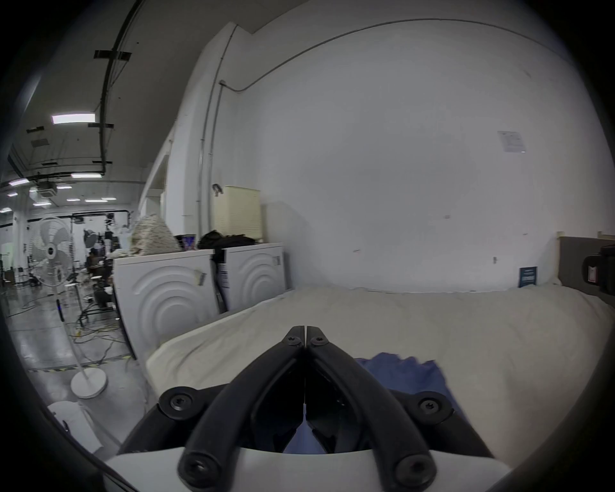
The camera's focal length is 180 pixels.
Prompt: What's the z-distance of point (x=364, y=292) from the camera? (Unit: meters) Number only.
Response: 1.080

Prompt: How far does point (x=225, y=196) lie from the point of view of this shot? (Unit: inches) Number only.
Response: 52.9

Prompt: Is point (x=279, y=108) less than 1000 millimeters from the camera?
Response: no

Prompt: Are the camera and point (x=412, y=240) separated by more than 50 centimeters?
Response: yes

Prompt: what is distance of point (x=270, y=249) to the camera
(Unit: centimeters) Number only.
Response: 137.6

